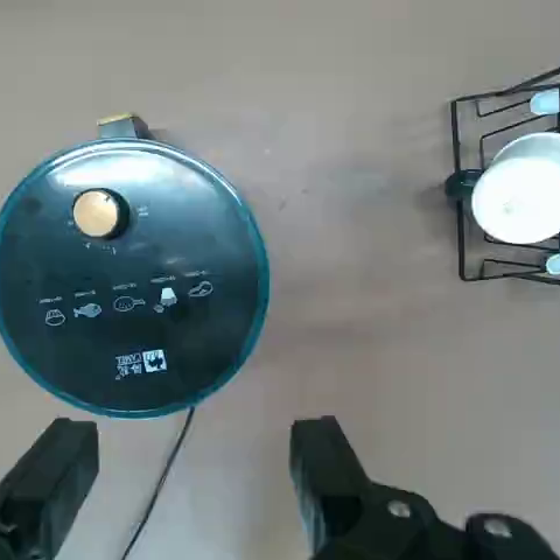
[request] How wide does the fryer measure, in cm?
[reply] 20.9 cm
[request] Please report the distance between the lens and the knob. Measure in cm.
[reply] 30.2 cm
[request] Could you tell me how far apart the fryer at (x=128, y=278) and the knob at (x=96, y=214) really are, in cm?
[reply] 5.3 cm
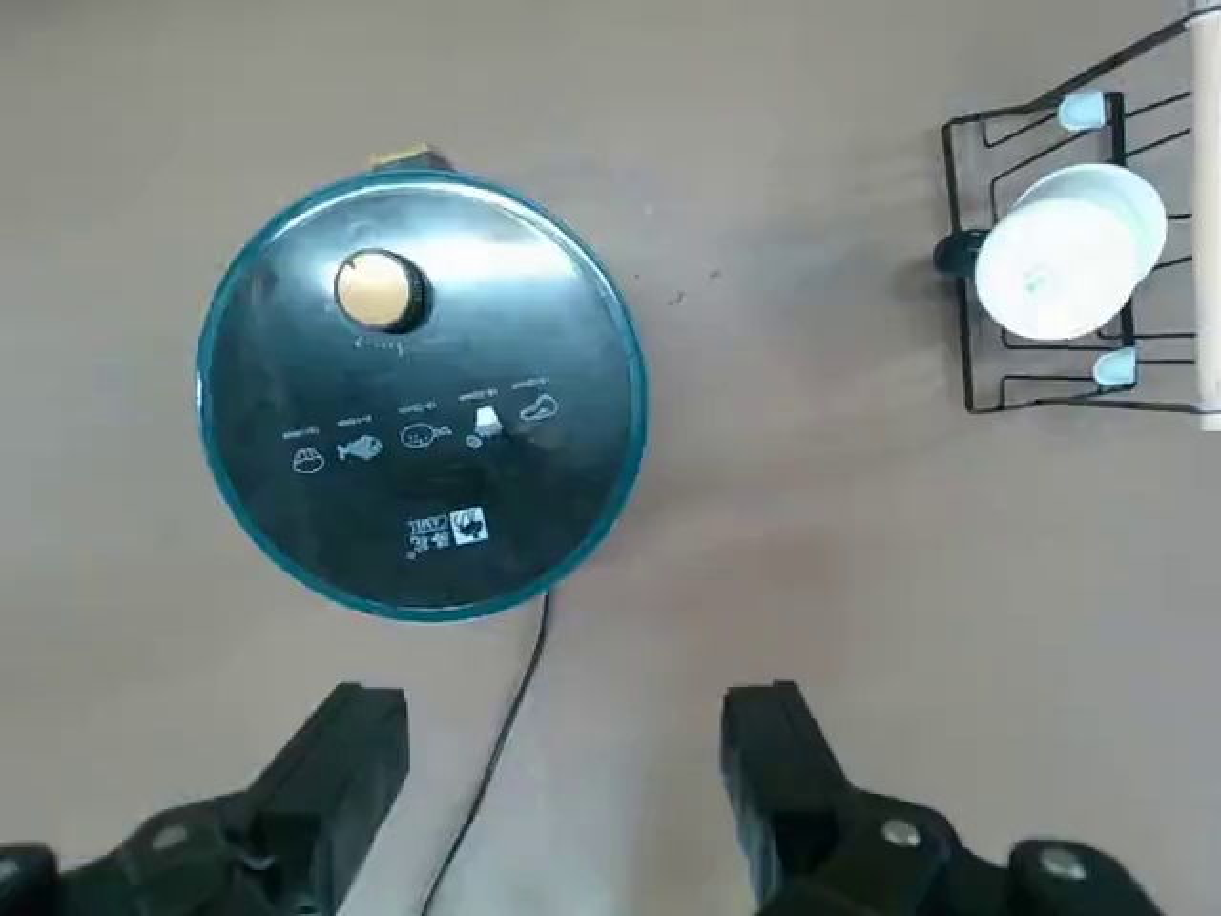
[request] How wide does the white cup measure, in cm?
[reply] 8.5 cm
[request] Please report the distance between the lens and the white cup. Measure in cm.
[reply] 43.7 cm
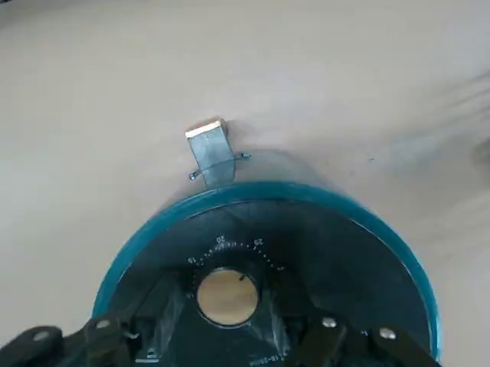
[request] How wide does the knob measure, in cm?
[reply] 3.0 cm
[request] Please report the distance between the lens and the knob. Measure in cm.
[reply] 14.4 cm
